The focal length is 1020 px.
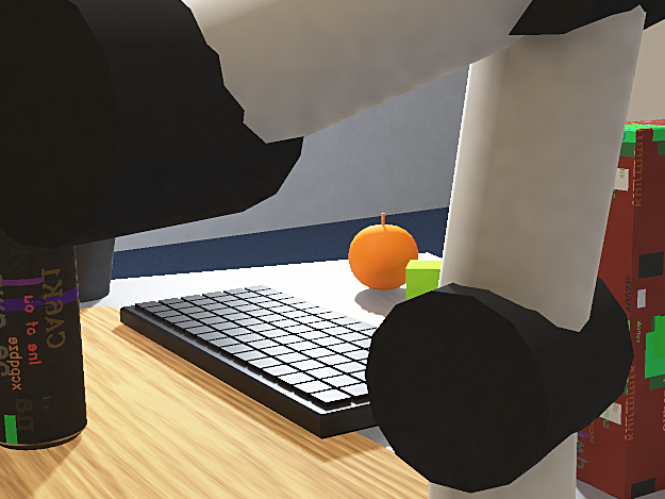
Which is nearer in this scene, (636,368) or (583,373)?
(583,373)

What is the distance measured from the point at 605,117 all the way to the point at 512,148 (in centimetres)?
2.7

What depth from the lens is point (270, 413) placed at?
1.913 feet

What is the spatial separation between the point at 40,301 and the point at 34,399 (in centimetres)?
5.2

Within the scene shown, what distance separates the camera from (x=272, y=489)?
0.48m

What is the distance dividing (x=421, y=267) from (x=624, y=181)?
37.9cm

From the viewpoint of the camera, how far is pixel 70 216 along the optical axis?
22.2 centimetres

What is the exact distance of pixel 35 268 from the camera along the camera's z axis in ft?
1.68

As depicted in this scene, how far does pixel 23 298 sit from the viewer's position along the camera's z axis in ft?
1.68

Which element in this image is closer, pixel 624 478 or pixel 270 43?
pixel 270 43

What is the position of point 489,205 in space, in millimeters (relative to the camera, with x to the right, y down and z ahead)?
(44, -12, 291)

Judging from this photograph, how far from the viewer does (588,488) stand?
1.566 ft

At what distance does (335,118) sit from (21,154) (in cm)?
7.9

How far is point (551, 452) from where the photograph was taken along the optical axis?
0.31 meters

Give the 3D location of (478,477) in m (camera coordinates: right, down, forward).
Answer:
(0.042, 0.065, 0.296)

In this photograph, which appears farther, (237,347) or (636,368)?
(237,347)

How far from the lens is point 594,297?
0.32 m
